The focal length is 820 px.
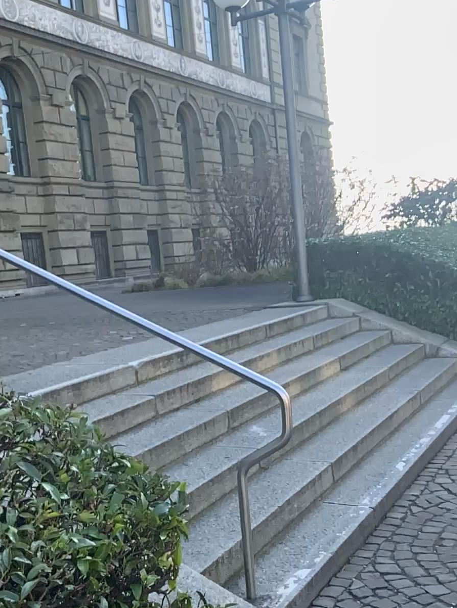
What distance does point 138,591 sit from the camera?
219 cm

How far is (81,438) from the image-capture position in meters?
2.56

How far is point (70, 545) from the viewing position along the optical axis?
2.03 m

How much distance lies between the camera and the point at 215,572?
3.39 metres

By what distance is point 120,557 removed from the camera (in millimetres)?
2184

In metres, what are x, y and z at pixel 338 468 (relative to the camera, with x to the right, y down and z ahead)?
(0.66, 1.00, 4.94)

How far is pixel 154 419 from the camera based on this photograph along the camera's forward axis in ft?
15.6

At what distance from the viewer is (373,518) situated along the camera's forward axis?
4.37 meters

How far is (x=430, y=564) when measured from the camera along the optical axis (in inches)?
149

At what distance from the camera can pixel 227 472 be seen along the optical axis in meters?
4.28
